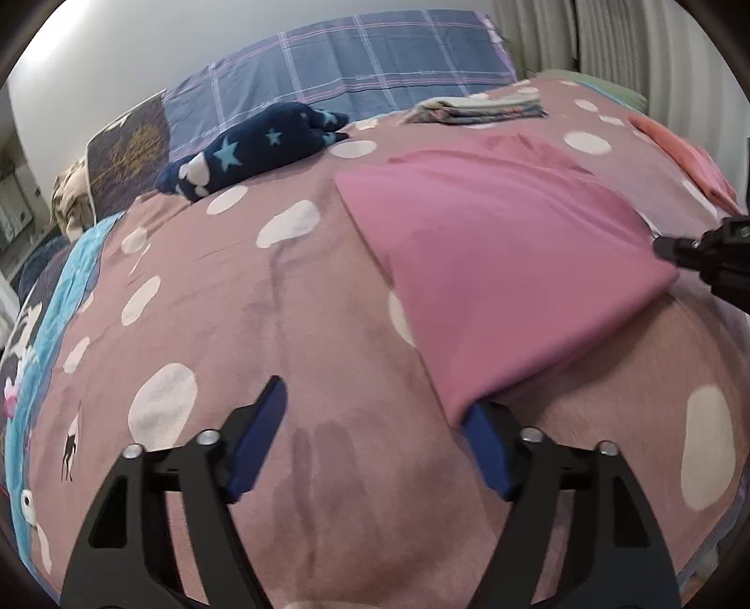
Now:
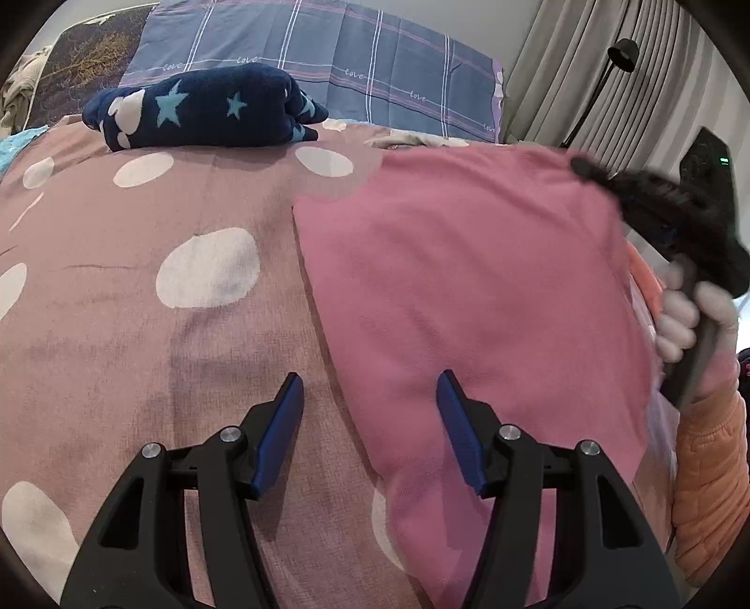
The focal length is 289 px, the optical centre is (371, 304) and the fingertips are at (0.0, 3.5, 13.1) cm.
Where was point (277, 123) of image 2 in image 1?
[309, 137]
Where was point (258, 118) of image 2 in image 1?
[294, 138]
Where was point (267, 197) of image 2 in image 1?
[317, 181]
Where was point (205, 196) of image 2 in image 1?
[277, 196]
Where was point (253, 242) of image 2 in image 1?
[313, 205]
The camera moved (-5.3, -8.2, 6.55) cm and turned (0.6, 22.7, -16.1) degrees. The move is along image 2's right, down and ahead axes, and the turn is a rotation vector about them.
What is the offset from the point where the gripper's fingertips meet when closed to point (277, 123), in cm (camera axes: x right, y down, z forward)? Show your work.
Same point in image 1: (309, 137)
Lens distortion: too large to triangulate
Estimated depth ≈ 24.0 cm
Right of the camera ≈ -9.5 cm
Down from the camera ≈ -18.3 cm
Offset = (right, down, depth) - fingertips = (-9.5, -18.3, 24.0) - (0.0, 3.5, 13.1) = (-9.5, -21.8, 10.9) cm
Between the fingers? no
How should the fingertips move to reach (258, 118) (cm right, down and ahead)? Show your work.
Same point in image 1: (294, 138)
Lens distortion: too large to triangulate
Estimated depth ≈ 22.4 cm
Right of the camera ≈ -11.0 cm
Down from the camera ≈ -18.2 cm
Offset = (right, down, depth) - fingertips = (-11.0, -18.2, 22.4) - (0.0, 3.5, 13.1) = (-11.0, -21.7, 9.3) cm
Between the fingers? no
